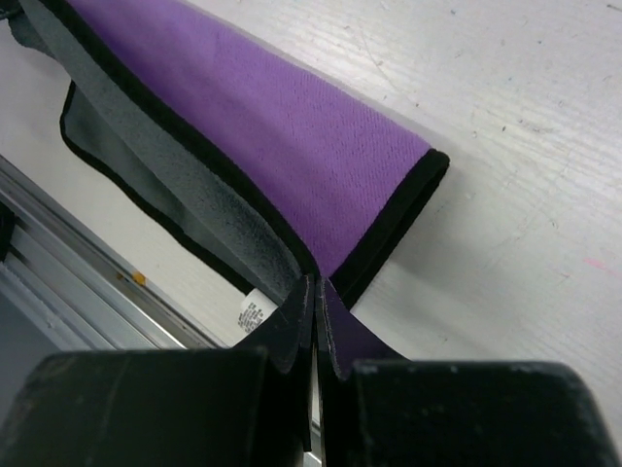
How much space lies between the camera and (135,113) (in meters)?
0.19

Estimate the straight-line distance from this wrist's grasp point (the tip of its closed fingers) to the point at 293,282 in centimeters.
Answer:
1.6

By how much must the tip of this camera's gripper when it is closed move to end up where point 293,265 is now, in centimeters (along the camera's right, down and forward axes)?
(-0.9, -0.7, 1.0)

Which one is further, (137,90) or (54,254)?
(54,254)

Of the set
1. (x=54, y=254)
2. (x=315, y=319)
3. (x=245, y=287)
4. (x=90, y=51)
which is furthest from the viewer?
(x=54, y=254)

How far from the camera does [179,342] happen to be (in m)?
0.29

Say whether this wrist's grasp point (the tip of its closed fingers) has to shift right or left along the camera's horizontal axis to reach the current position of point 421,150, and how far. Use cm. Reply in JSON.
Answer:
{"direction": "right", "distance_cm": 5.5}

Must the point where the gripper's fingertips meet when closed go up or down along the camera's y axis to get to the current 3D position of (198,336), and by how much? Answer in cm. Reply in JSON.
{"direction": "down", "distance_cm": 5.4}

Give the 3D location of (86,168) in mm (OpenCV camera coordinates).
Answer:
(-191, -58, 312)

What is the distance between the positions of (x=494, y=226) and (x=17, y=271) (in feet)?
1.34

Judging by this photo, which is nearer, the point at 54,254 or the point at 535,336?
the point at 535,336

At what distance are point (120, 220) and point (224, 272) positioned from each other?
0.354 ft

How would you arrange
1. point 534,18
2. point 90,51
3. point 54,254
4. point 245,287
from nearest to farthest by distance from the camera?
point 534,18, point 90,51, point 245,287, point 54,254

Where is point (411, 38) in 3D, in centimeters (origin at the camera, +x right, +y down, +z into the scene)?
(5.0, -10.9, 20.5)

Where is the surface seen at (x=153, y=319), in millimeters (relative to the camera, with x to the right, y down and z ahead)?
(-130, 63, 298)

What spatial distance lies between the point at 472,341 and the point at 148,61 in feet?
0.88

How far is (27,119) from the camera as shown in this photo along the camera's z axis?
336mm

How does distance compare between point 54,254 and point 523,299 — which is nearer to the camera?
point 523,299

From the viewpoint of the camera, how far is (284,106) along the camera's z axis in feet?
0.74

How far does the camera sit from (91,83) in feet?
0.68

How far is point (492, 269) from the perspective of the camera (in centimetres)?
20.0

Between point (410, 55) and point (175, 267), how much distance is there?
0.21 metres

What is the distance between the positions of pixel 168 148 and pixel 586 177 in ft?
0.67

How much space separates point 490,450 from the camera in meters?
0.03

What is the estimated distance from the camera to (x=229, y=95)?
238 mm

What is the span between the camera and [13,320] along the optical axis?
0.37m
